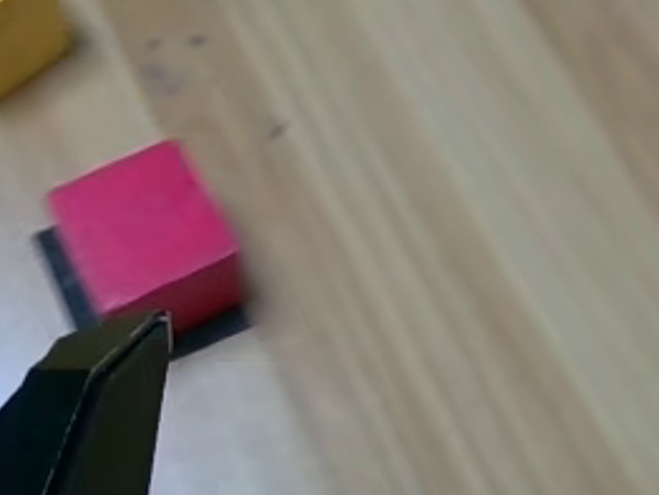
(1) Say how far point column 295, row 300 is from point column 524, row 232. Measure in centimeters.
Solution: 7.8 cm
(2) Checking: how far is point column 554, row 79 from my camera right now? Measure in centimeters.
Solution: 34.4 cm
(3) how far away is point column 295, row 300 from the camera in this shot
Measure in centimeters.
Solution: 30.1 cm
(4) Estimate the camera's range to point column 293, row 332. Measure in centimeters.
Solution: 29.7 cm
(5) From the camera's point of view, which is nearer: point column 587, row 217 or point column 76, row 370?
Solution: Point column 76, row 370
